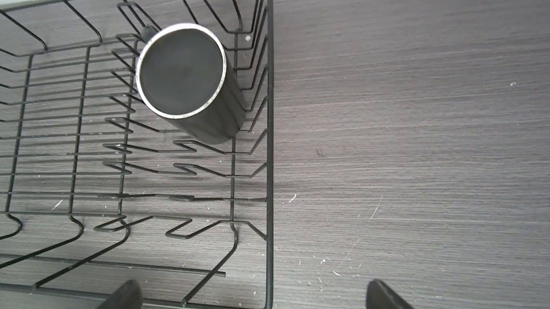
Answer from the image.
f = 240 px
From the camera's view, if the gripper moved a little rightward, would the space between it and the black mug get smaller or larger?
Larger
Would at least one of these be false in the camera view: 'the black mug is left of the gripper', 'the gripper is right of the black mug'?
No
